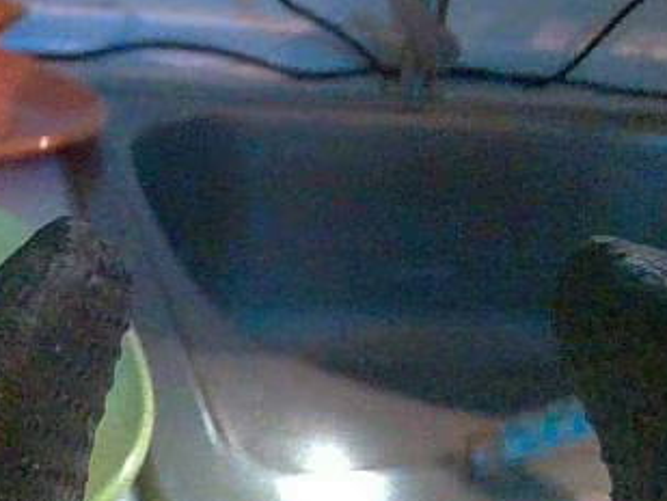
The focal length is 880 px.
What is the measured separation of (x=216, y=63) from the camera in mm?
592

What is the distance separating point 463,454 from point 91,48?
0.43 meters

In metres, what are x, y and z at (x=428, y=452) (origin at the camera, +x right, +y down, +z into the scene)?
(0.023, 0.051, 0.224)

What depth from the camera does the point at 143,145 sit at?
1.506 feet

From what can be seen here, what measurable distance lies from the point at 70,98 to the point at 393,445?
0.29m

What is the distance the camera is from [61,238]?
0.09 m

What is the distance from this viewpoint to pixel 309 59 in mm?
616

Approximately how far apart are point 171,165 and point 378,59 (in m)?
0.21

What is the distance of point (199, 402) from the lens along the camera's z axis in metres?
0.23

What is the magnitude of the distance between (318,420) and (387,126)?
0.36 m

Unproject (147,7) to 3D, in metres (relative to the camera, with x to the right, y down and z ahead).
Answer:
(-0.126, -0.164, 0.574)

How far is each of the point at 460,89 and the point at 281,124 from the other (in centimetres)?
17.0

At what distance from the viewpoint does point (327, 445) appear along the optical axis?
221 millimetres

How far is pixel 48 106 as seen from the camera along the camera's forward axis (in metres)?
0.42

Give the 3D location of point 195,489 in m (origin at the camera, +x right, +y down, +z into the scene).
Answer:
(-0.032, 0.054, 0.197)

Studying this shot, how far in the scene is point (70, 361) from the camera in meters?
0.08

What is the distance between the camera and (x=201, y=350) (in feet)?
0.84

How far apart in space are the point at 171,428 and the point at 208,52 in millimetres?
419
